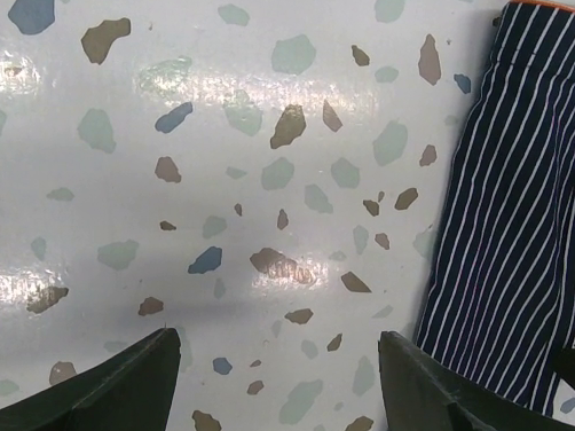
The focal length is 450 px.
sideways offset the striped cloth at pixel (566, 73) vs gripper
The horizontal offset in the image from the tool tip to the striped cloth at pixel (566, 73) is 13.6 centimeters to the right.

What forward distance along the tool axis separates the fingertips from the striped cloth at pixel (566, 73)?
The approach-axis offset between the TCP and the striped cloth at pixel (566, 73) is 12.9 centimeters.

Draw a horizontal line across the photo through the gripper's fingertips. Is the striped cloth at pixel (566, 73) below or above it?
In the photo, the striped cloth at pixel (566, 73) is above the gripper's fingertips.

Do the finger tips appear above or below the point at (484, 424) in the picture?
The finger tips appear above the point at (484, 424) in the picture.

